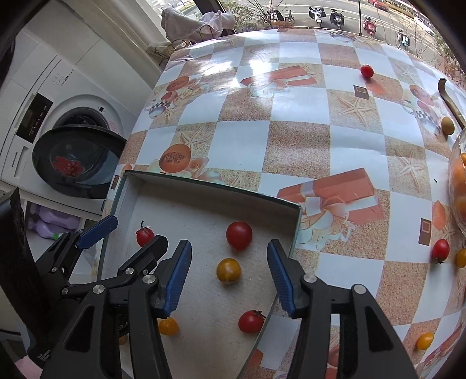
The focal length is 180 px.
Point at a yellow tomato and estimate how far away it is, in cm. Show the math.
Location: (229, 270)
Opposite edges: (216, 270), (241, 271)
Size in the image = √((241 − 216)² + (271 − 270)²) = 25 px
Real size ≈ 2.0 cm
Depth = focal length × real size ÷ size in the image = 180 × 2.0 ÷ 25 = 14.4 cm
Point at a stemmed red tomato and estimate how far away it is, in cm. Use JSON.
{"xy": [144, 235], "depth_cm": 18.1}
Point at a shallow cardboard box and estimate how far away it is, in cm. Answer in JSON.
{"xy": [203, 186], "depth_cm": 16.0}
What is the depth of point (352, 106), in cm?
14.9
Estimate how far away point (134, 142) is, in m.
0.271
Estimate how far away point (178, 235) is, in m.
0.184
